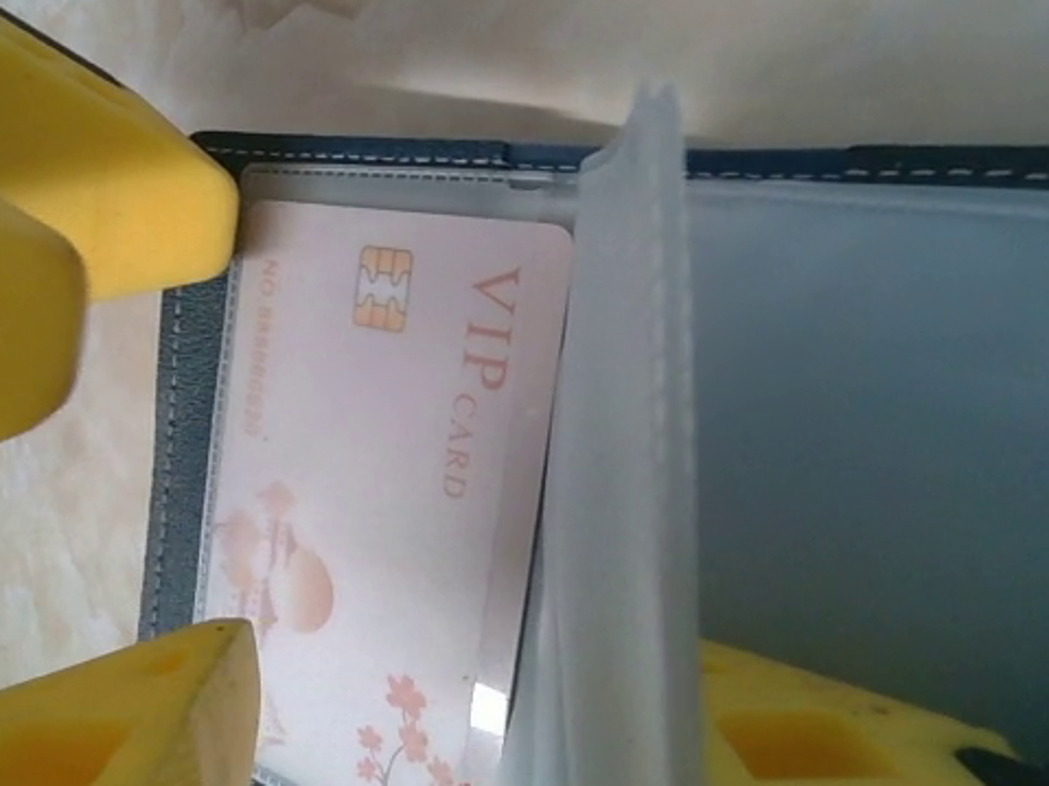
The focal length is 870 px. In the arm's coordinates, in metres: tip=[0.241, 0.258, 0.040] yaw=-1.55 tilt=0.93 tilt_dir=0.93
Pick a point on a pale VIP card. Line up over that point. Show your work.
Pale VIP card: pixel (386, 382)
Spot straight below the gripper: (540, 626)
Error right in the picture ~ -0.021 m
Error up in the picture ~ 0.031 m
Picture right, in the arm's axes = (cos(yaw), sin(yaw)) = (cos(-1.55), sin(-1.55)) = (0.021, -1.000)
Picture up, in the arm's axes = (-sin(yaw), cos(yaw)) = (1.000, 0.021)
Move = error right * picture right + error up * picture up = -0.021 * (0.021, -1.000) + 0.031 * (1.000, 0.021) = (0.031, 0.022) m
Target = tip + move = (0.241, 0.258) + (0.031, 0.022) = (0.272, 0.280) m
Distance to move = sqrt(0.031**2 + 0.022**2) = 0.038 m
Lined up before moving (within 0.02 m)? 0.038 >= 0.02, so no
